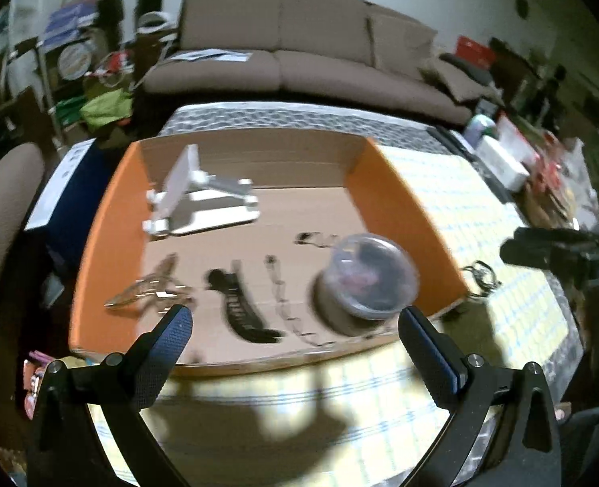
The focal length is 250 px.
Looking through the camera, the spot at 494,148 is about 51.7cm away.
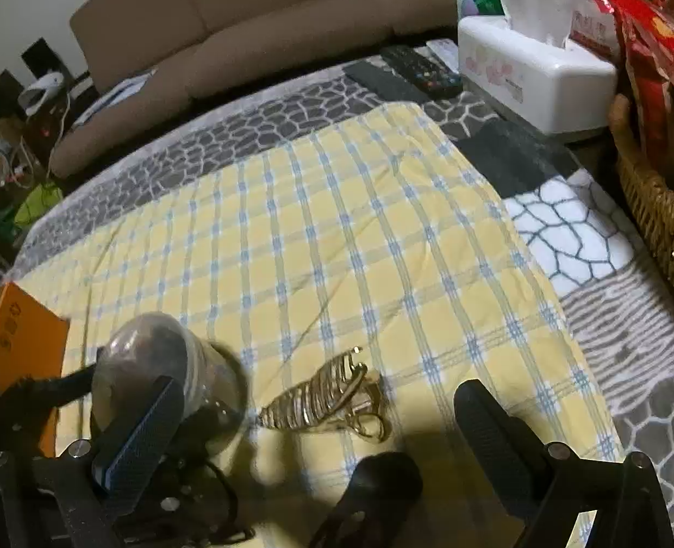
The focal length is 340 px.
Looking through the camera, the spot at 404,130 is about 31.2cm away.
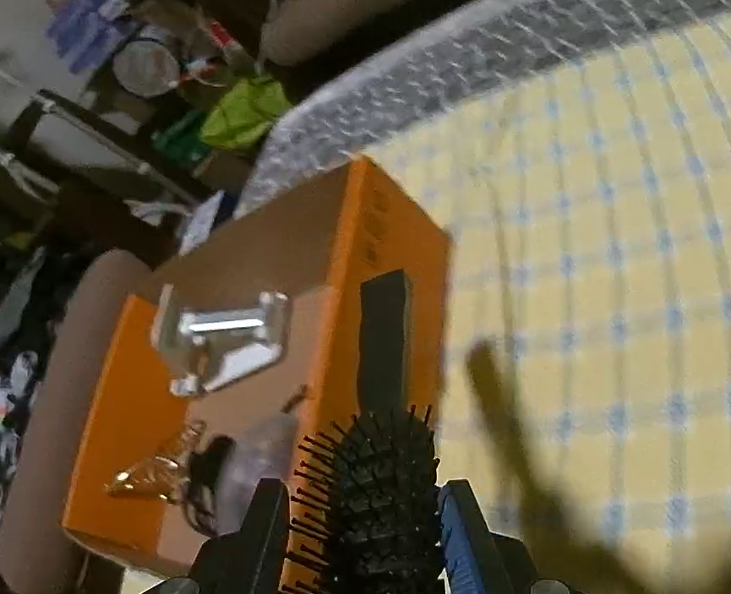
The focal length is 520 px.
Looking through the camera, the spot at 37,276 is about 96.0cm away.
